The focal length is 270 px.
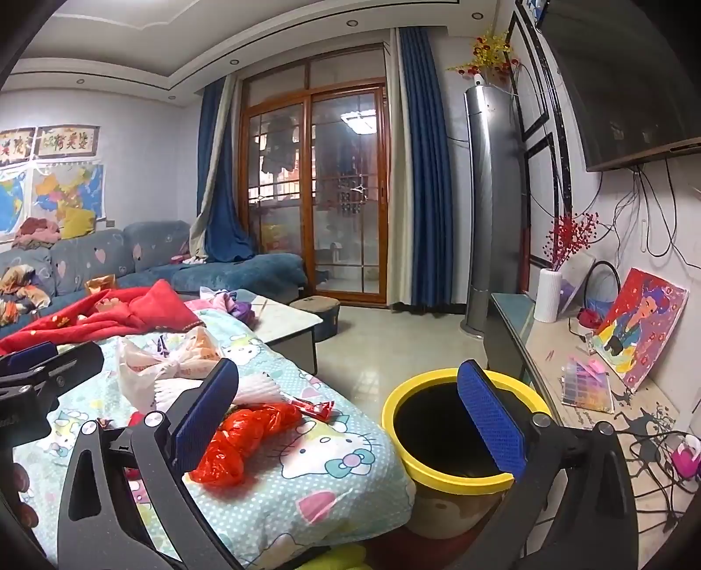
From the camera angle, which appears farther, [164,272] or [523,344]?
[164,272]

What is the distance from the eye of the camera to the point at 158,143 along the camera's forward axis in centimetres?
242.9

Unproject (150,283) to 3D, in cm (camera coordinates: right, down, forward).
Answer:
(-165.5, -3.6, 180.9)

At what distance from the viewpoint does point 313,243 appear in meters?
2.64

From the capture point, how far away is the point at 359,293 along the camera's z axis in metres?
2.58

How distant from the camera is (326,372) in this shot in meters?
1.39

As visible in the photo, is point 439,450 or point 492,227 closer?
point 439,450

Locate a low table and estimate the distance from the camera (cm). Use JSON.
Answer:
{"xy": [289, 320], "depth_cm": 99.7}

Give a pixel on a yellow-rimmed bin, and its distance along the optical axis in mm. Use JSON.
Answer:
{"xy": [465, 439], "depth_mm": 452}

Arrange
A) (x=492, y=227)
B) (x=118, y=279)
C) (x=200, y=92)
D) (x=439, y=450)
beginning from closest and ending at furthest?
(x=439, y=450) → (x=492, y=227) → (x=118, y=279) → (x=200, y=92)

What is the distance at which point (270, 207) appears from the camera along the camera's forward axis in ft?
9.04

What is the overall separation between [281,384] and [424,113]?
7.025 feet

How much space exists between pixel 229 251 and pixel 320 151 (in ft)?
4.40

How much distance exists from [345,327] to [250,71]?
309.6 cm

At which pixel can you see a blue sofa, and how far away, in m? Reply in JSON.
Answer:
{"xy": [212, 275], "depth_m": 1.819}

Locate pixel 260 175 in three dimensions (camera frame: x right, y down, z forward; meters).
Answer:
(-0.984, -1.255, 2.704)

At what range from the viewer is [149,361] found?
228mm

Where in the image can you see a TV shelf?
(583, 417)

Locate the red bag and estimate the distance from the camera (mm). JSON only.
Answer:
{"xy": [239, 439], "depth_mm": 196}

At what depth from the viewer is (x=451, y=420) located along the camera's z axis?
457 mm

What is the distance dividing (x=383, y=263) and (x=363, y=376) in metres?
1.28

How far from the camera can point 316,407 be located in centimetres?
28.8
